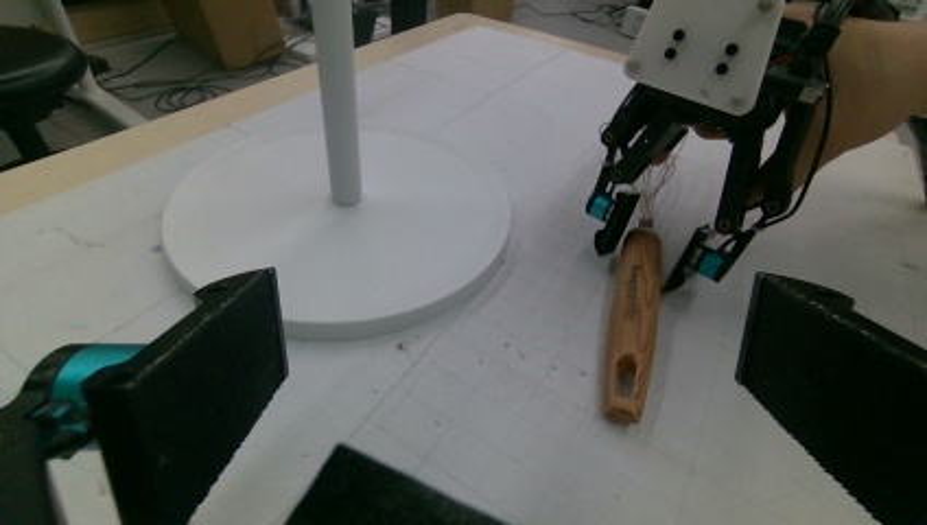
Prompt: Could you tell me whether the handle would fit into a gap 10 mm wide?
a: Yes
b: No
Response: b

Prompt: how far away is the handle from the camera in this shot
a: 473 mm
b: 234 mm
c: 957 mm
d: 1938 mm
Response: b

